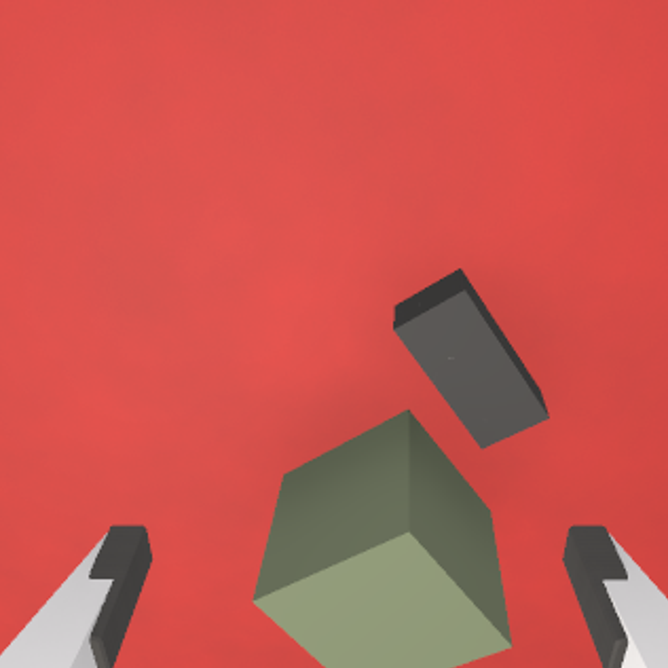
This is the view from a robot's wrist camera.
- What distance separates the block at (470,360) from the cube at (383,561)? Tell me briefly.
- Looks like 0.068m.
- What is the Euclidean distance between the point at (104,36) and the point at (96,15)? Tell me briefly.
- approx 0.006m
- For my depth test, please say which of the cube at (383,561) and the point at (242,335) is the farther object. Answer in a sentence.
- The point at (242,335), it's more distant.
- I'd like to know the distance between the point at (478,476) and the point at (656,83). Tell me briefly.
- Looks like 0.149m.
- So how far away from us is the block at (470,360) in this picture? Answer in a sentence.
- The depth is 0.203m.
